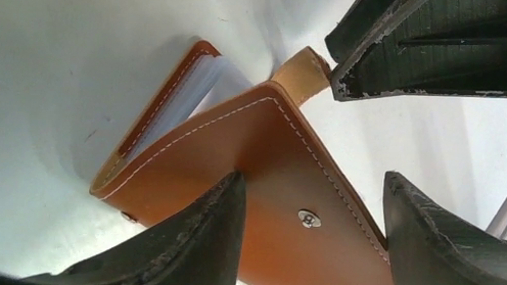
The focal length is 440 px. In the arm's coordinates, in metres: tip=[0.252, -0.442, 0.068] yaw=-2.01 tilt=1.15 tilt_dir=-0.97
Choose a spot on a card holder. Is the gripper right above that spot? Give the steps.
Card holder: at (314, 254)
Spot straight below the gripper: (313, 181)
Gap right in the picture ≈ 0.010 m
Gap up in the picture ≈ -0.028 m
Picture right, in the arm's axes = (cos(yaw), sin(yaw)) = (cos(-2.01), sin(-2.01)) = (-0.425, -0.905)
Picture up, in the arm's axes = (-sin(yaw), cos(yaw)) = (0.905, -0.425)
Move = gap right × picture right + gap up × picture up = 0.010 × (-0.425, -0.905) + (-0.028) × (0.905, -0.425) = (-0.030, 0.003) m
Target = tip + move = (0.252, -0.442) + (-0.030, 0.003) = (0.222, -0.439) m
Distance to move = √((-0.030)² + 0.003²) = 0.030 m
Lined up (within 0.02 m)? 0.030 ≥ 0.02, so no
